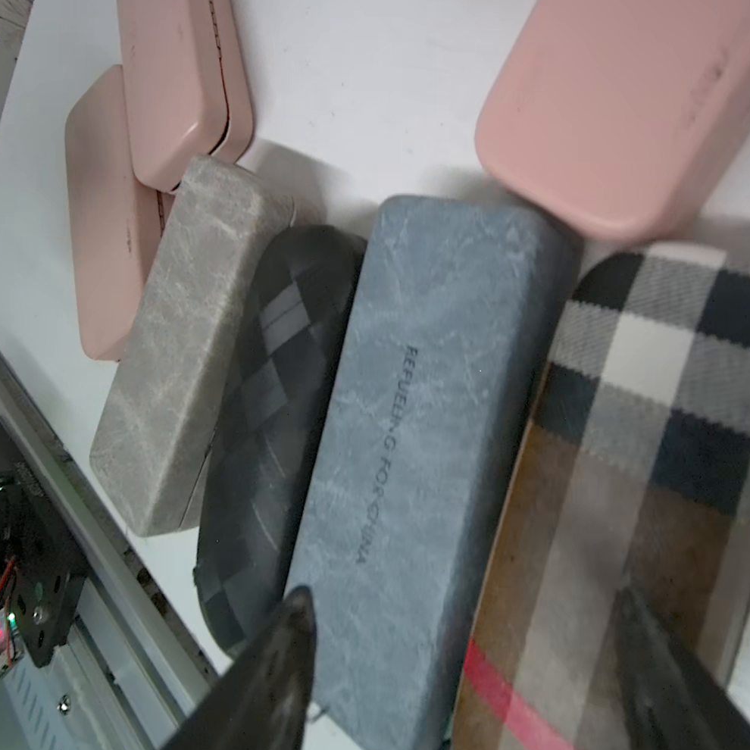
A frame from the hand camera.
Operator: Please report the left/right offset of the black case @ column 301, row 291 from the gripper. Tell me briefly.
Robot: Just about 5.7cm to the left.
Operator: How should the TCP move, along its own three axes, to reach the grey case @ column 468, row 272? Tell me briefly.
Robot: Estimate: 0.4cm to the right, 3.3cm up and 7.9cm forward.
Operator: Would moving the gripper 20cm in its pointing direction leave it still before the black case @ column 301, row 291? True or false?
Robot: false
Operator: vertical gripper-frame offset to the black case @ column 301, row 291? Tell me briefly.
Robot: Target offset 1.4cm up.
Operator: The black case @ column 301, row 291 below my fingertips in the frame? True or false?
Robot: False.
